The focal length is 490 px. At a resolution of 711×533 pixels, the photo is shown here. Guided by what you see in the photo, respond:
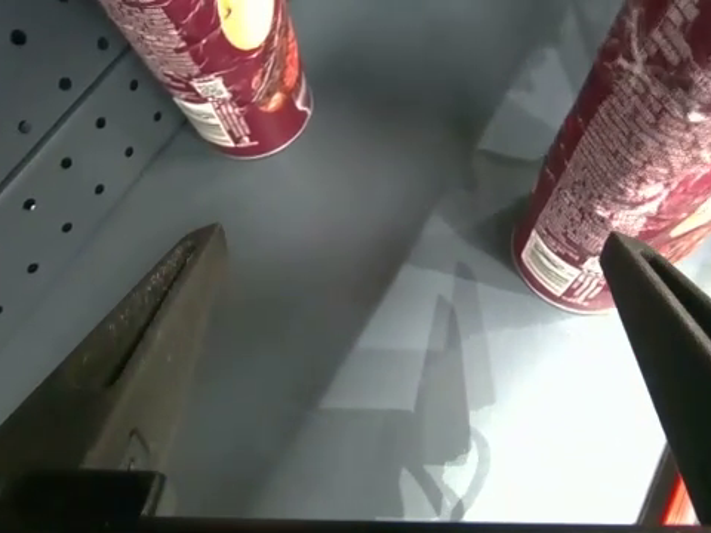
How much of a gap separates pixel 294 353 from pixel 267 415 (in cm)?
3.0

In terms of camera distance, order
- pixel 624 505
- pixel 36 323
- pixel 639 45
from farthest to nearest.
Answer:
pixel 36 323 > pixel 624 505 > pixel 639 45

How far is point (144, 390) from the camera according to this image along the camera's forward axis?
0.259 ft

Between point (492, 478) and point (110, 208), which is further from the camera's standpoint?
point (110, 208)

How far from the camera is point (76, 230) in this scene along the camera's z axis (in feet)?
0.82

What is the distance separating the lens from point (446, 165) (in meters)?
0.25

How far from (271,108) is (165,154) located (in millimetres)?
76

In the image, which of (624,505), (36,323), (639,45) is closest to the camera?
(639,45)

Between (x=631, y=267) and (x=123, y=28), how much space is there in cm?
19.3

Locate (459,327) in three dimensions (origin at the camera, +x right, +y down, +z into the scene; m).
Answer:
(0.048, 0.028, 0.221)

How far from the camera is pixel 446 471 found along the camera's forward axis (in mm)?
200

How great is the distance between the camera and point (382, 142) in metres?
0.26

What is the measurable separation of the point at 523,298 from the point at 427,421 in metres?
0.07

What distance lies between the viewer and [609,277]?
11.7cm

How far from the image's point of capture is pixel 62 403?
0.07 m

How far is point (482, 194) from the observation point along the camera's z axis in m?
0.24

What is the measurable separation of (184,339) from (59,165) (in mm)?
178

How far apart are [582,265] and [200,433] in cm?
17.5

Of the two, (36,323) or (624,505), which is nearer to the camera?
(624,505)

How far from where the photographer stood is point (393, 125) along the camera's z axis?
263 mm

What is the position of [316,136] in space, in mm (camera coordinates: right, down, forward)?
(-21, -71, 264)

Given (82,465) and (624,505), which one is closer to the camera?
(82,465)

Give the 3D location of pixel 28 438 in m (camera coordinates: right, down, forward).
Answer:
(-0.044, 0.023, 0.066)
